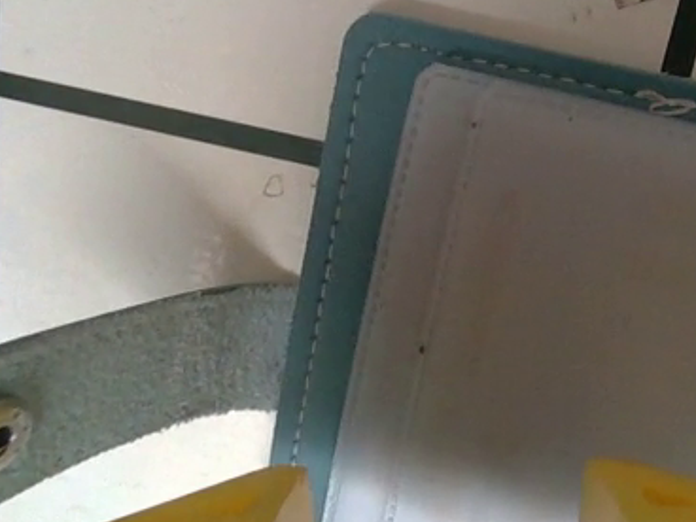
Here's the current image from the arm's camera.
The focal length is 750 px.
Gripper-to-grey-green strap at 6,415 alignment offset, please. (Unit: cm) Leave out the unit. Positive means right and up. [-4.9, 1.7]
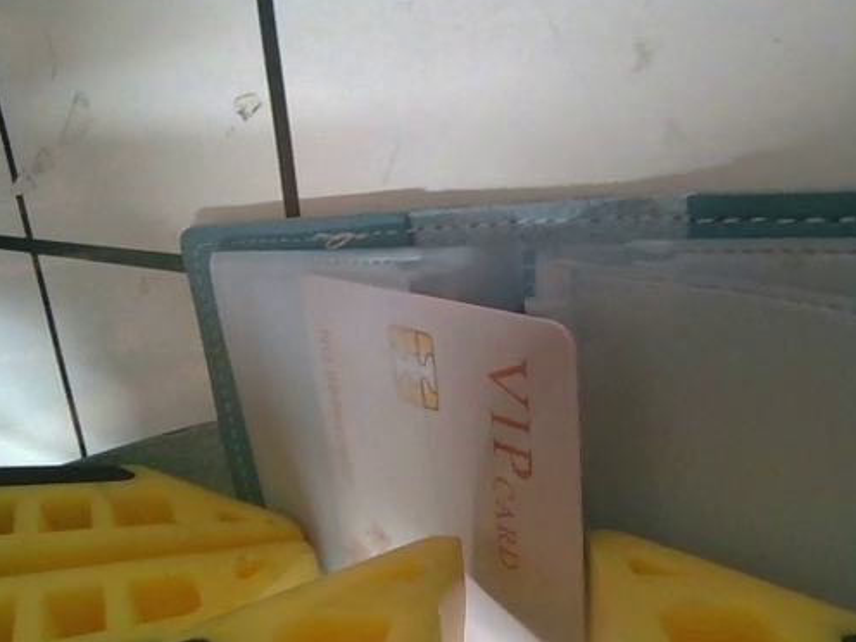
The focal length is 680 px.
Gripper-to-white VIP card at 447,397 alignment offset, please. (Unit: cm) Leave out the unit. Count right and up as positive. [-1.0, 2.3]
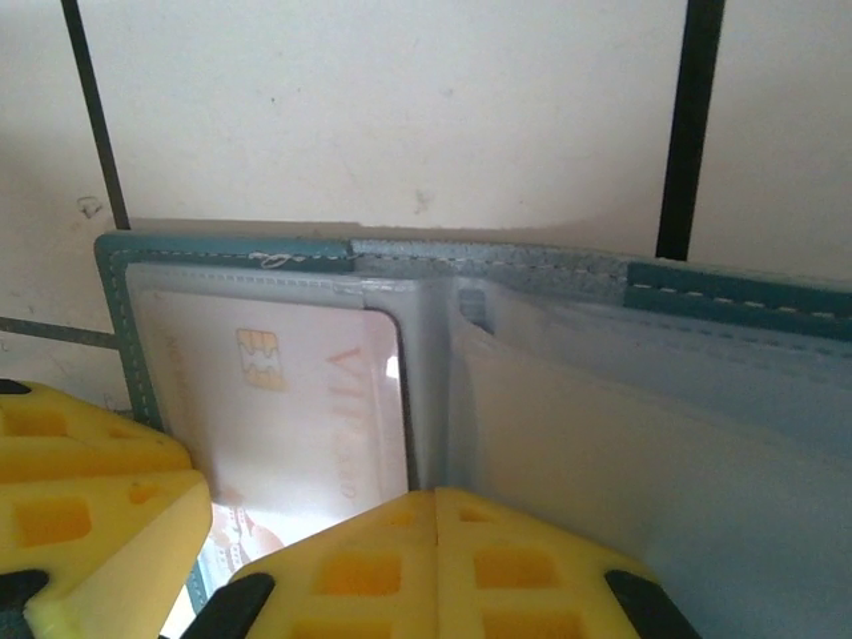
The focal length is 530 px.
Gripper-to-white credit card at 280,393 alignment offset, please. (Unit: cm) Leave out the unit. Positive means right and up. [-2.8, 1.9]
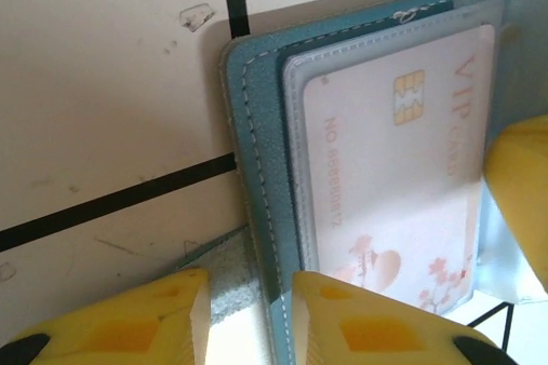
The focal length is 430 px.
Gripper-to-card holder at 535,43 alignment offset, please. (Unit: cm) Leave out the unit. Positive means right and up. [7.5, 4.4]
